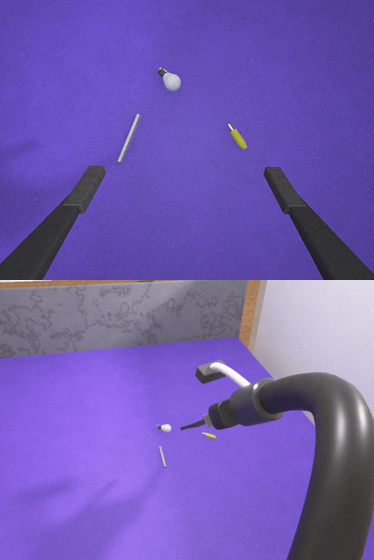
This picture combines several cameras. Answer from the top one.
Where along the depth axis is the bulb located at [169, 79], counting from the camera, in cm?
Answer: Approx. 24 cm
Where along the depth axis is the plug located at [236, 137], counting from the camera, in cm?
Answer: Approx. 23 cm
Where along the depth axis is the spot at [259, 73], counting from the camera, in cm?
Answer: Approx. 26 cm
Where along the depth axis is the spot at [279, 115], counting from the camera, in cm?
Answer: Approx. 25 cm
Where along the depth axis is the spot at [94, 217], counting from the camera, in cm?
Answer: Approx. 22 cm
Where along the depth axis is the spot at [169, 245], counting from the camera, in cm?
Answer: Approx. 22 cm
